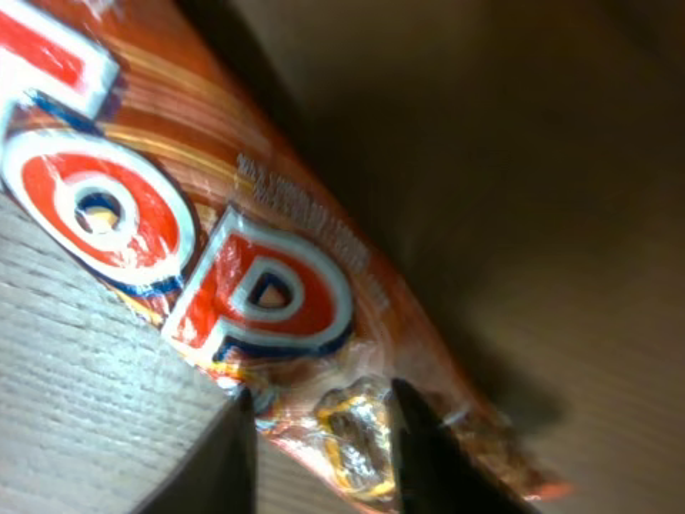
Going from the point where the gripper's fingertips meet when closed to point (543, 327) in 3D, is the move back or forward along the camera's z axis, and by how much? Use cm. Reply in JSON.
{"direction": "forward", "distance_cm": 2.3}

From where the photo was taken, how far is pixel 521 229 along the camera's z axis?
0.106 m

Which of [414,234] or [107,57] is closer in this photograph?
[107,57]

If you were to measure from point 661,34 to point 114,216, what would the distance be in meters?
0.107

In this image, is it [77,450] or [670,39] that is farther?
[77,450]

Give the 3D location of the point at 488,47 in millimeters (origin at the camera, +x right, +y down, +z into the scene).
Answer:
(27, -39, 89)

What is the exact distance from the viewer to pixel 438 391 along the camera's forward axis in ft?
0.361

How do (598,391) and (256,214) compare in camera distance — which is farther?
(598,391)

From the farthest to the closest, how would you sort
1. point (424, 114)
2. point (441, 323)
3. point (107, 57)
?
point (441, 323)
point (424, 114)
point (107, 57)

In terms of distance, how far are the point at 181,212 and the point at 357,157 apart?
37 mm

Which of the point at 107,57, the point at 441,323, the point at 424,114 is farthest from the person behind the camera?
the point at 441,323

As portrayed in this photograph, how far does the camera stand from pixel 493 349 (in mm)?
119

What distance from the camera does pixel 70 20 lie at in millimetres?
67

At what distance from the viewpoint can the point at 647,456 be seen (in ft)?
0.464

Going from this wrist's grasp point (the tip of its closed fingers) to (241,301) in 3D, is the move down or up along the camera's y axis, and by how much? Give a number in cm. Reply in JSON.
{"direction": "up", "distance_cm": 2.6}

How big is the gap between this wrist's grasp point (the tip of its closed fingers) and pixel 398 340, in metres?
0.025

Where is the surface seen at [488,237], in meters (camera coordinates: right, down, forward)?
(0.032, -0.004, 0.105)

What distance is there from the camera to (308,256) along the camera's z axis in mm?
85

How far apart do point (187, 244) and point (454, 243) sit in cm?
5.8

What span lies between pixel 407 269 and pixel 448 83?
0.131 ft

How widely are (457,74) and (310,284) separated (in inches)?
1.93

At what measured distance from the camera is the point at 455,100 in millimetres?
92

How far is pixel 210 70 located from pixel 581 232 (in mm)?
86

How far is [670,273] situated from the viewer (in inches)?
4.54

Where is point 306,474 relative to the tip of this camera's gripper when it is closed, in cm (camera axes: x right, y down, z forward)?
(-0.3, 2.7, 3.4)

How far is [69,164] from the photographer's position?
73mm

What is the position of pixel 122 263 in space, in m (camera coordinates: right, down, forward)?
(-0.039, 0.001, 0.080)
